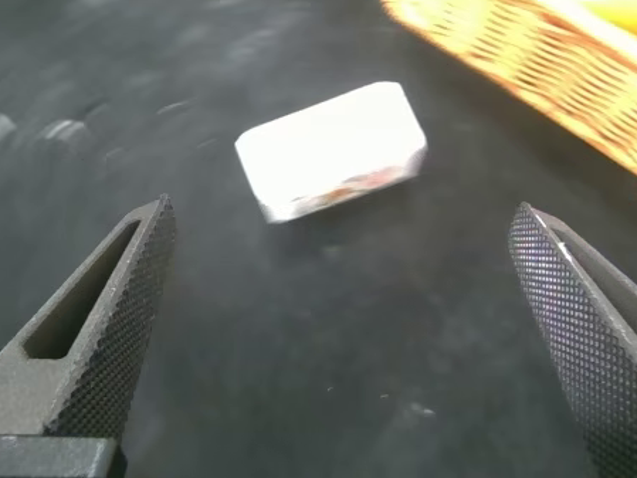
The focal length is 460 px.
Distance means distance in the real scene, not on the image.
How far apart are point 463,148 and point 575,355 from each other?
192mm

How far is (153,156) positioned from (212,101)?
1.93 inches

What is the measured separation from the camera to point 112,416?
0.087 metres

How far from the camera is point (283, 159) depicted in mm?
228

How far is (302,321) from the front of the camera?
243mm

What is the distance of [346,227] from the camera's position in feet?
0.844

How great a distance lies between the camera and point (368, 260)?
9.93 inches

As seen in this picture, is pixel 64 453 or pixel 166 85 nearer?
pixel 64 453

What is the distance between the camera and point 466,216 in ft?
0.849

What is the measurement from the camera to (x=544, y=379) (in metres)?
0.234

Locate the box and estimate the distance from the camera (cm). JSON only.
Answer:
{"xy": [332, 148], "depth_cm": 22.9}

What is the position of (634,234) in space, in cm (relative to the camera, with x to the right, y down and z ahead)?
(17.4, -0.2, 25.5)

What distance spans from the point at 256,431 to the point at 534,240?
0.557 feet

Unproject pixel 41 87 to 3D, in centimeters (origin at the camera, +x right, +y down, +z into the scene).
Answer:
(-17.5, -9.6, 28.5)

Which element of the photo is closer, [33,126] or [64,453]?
[64,453]

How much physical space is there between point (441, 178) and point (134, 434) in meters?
0.214

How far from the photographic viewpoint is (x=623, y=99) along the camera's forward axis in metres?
0.233
